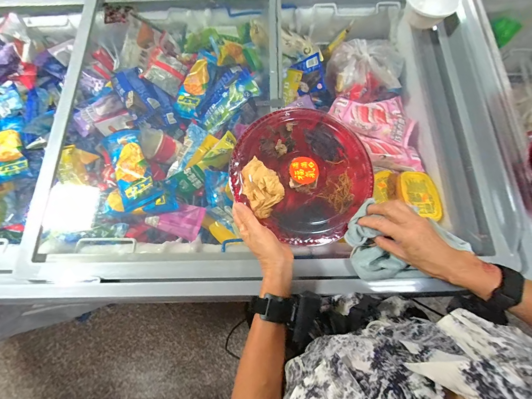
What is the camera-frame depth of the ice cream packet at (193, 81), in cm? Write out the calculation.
Opposite edges: (208, 52), (183, 118)
Physical span across the line of sight: about 18.3 cm
Apparent span = sqrt((208 - 183)^2 + (118 - 52)^2) = 71 px
Focal length: about 250 px
Depth = focal length * physical span / apparent span = 250 * 18.3 / 71 = 64.4 cm
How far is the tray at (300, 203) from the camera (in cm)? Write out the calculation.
Opposite edges: (228, 174), (373, 174)
Physical span across the line of sight: about 26.3 cm
Apparent span = 373 - 228 = 145 px
Depth = focal length * physical span / apparent span = 250 * 26.3 / 145 = 45.3 cm
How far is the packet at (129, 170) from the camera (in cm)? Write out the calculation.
Opposite edges: (113, 133), (140, 207)
Physical span across the line of sight: about 18.3 cm
Apparent span = sqrt((140 - 113)^2 + (207 - 133)^2) = 79 px
Depth = focal length * physical span / apparent span = 250 * 18.3 / 79 = 57.9 cm
